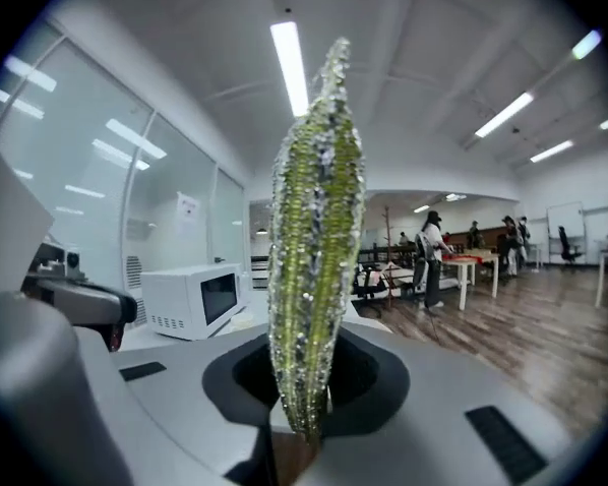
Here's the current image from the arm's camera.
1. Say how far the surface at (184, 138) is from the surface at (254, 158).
I get 1779mm.
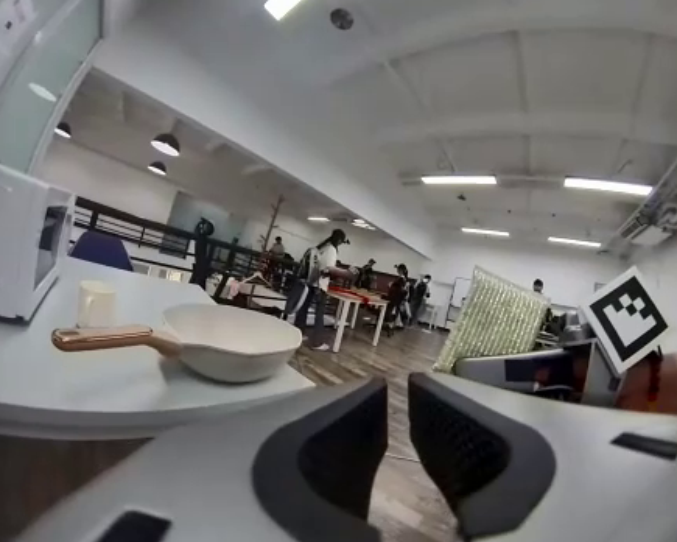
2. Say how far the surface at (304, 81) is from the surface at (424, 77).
I get 1690mm.
